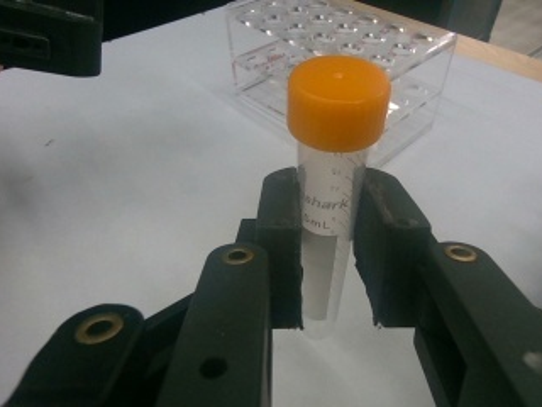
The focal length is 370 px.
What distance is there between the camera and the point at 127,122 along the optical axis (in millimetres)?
310

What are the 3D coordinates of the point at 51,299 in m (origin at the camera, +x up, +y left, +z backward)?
(-0.049, 0.113, -0.199)

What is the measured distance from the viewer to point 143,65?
1.250ft

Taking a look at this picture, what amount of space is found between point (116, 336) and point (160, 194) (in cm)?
20.0

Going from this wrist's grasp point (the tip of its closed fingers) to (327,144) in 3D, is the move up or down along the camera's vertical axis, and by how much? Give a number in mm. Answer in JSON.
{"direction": "up", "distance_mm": 17}

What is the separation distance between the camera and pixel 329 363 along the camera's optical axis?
0.17 meters

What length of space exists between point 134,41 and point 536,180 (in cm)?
41.7

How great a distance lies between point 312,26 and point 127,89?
18.5cm

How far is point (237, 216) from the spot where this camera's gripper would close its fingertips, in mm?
126

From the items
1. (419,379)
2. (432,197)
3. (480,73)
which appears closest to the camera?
(419,379)

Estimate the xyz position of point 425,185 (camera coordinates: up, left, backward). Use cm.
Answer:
(1.2, -10.5, -24.1)

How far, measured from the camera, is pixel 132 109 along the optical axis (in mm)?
324

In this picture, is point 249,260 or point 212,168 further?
point 212,168

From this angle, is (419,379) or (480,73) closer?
(419,379)

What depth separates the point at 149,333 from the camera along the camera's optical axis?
6.5 centimetres

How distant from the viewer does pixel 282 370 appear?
0.17 metres

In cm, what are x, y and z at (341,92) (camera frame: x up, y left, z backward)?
(1.8, -1.2, -5.9)

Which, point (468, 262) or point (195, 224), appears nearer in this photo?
point (468, 262)

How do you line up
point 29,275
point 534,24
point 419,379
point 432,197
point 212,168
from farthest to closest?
point 534,24
point 212,168
point 432,197
point 29,275
point 419,379

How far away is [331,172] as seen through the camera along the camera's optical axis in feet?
0.24

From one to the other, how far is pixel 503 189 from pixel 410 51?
0.11 m

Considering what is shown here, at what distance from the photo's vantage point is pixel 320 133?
62 millimetres

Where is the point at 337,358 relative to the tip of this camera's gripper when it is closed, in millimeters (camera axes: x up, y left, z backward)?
(-65, -13, -56)

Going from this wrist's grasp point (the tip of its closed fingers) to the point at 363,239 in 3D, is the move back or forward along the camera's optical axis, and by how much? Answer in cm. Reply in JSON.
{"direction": "back", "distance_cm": 2.2}

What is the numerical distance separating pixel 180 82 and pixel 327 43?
0.559ft

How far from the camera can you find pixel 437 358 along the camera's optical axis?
6.9cm

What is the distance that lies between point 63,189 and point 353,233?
0.23m
